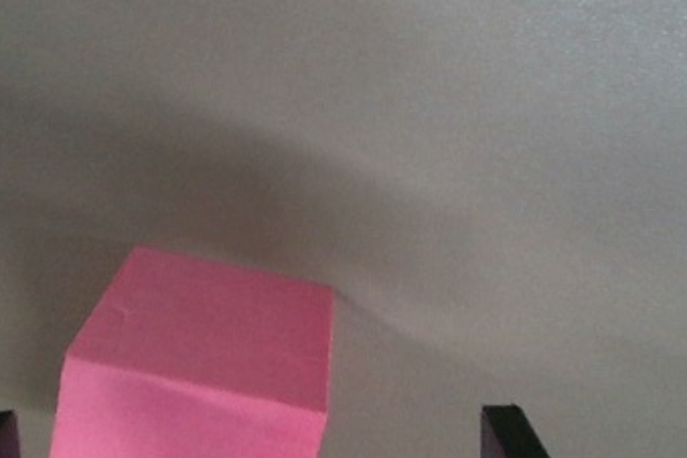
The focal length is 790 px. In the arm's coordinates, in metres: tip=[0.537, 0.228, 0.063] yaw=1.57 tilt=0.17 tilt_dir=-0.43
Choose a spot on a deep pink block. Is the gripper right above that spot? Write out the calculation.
Deep pink block: at (189, 424)
Where the gripper would land: (256, 401)
Gap right in the picture ≈ -0.014 m
Gap up in the picture ≈ -0.004 m
Picture right, in the arm's axes = (cos(yaw), sin(yaw)) = (cos(1.57), sin(1.57)) = (0.001, 1.000)
Picture up, in the arm's axes = (-sin(yaw), cos(yaw)) = (-1.000, 0.001)
Move = gap right × picture right + gap up × picture up = -0.014 × (0.001, 1.000) + (-0.004) × (-1.000, 0.001) = (0.004, -0.014) m
Goal = tip + move = (0.537, 0.228) + (0.004, -0.014) = (0.541, 0.214) m
Distance to move = √(0.004² + (-0.014)²) = 0.015 m
Lined up (within 0.02 m)? 0.015 < 0.02, so yes
